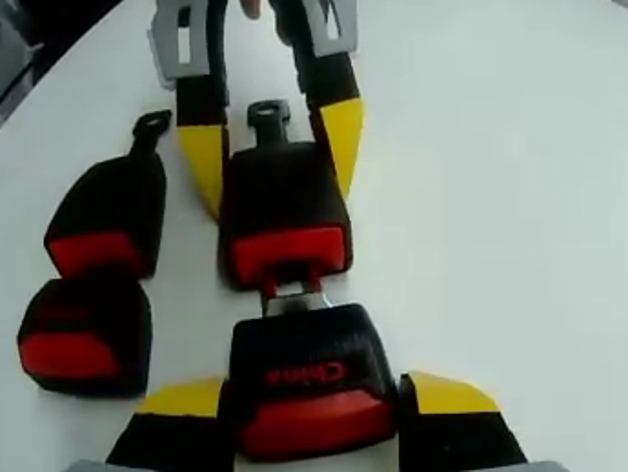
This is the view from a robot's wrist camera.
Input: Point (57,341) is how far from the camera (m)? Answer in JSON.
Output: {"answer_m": 0.111}
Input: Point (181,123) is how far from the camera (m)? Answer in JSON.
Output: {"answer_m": 0.162}
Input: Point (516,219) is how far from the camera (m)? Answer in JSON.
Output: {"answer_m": 0.177}
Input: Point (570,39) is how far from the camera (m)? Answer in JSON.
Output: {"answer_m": 0.370}
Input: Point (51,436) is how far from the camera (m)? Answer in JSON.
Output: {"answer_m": 0.114}
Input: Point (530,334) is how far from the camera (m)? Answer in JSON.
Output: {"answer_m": 0.135}
